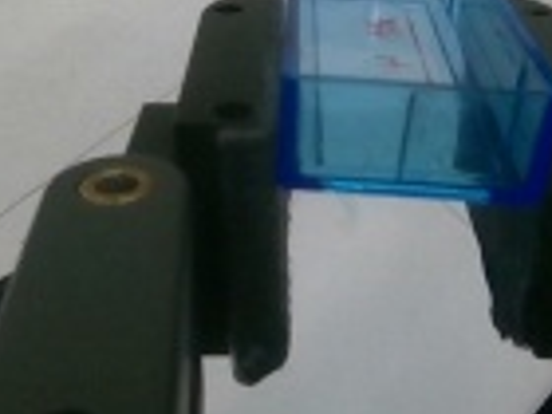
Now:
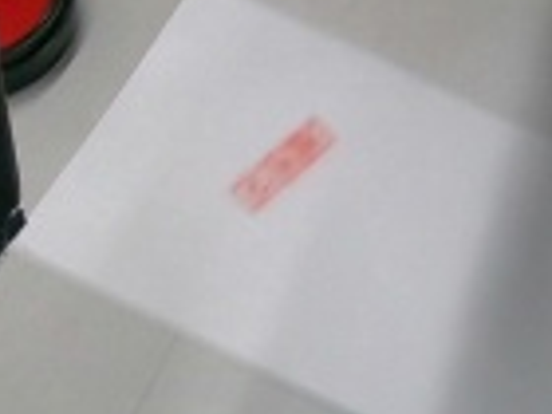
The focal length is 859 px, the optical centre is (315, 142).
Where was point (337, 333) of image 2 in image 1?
out of view
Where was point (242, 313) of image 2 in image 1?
out of view
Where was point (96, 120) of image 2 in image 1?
out of view
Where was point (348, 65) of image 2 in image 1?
out of view
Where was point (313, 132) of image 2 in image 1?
out of view
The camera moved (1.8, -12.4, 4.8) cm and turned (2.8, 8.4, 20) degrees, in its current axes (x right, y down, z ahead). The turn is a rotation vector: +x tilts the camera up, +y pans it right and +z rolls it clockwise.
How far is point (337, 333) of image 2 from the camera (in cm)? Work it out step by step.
In image 1: out of view, so can't triangulate
Depth by eye ≈ 22.1 cm
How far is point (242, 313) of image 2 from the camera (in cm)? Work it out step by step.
In image 1: out of view, so can't triangulate
Depth by eye ≈ 22.0 cm
